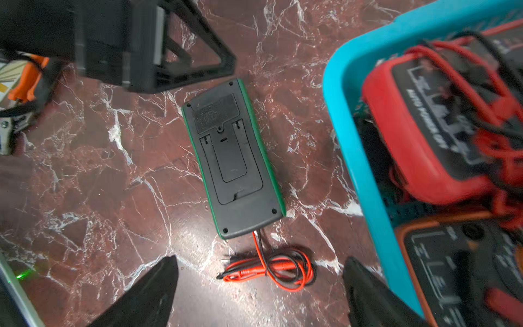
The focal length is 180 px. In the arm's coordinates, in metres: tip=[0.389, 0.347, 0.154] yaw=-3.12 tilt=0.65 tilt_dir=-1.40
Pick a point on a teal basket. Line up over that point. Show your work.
Teal basket: at (444, 17)
Going straight down, the gripper lands at: (270, 225)
Offset right in the picture: about 0.127 m
Offset up in the picture: about 0.147 m
Picture right, in the arm's axes = (cos(yaw), sin(yaw)) = (cos(-3.12), sin(-3.12)) = (-1.000, -0.022)
Picture up, in the arm's axes = (-sin(yaw), cos(yaw)) = (0.022, -1.000)
Move = offset right * picture right + offset up * picture up = 0.127 * (-1.000, -0.022) + 0.147 * (0.022, -1.000) = (-0.124, -0.150) m
New position = tip + move = (0.389, 0.347) + (-0.124, -0.150) = (0.265, 0.197) m
Distance to move = sqrt((-0.124)^2 + (-0.150)^2) = 0.195 m
Lined up to begin with (within 0.02 m)? 0.195 >= 0.02, so no
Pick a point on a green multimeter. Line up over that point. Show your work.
Green multimeter: at (244, 195)
Going straight down, the gripper lands at: (270, 225)
Offset right in the picture: about -0.025 m
Offset up in the picture: about 0.035 m
Picture right, in the arm's axes = (cos(yaw), sin(yaw)) = (cos(-3.12), sin(-3.12)) = (-1.000, -0.022)
Picture up, in the arm's axes = (-sin(yaw), cos(yaw)) = (0.022, -1.000)
Move = offset right * picture right + offset up * picture up = -0.025 * (-1.000, -0.022) + 0.035 * (0.022, -1.000) = (0.026, -0.034) m
New position = tip + move = (0.389, 0.347) + (0.026, -0.034) = (0.415, 0.313) m
Distance to move = sqrt(0.026^2 + (-0.034)^2) = 0.043 m
Lined up to begin with (within 0.02 m)? 0.043 >= 0.02, so no
